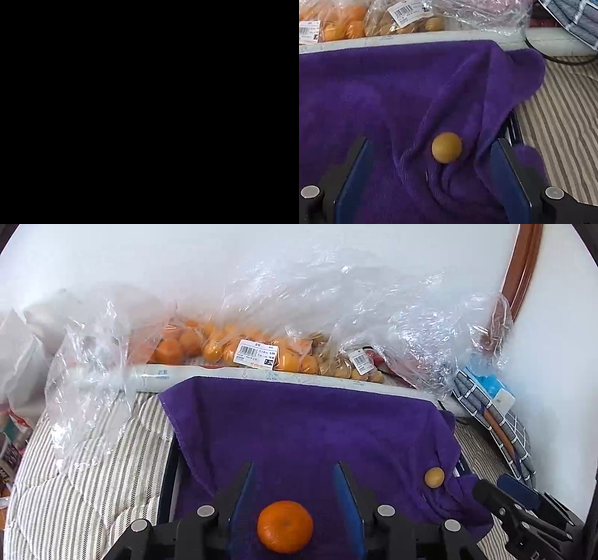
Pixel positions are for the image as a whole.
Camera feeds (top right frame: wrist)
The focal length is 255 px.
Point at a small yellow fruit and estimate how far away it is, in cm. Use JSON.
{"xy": [446, 146], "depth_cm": 18.8}
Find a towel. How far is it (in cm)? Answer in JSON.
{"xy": [351, 102], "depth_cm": 25.8}
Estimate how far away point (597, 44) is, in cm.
23.9
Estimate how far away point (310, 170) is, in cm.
20.2
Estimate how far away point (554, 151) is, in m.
0.198
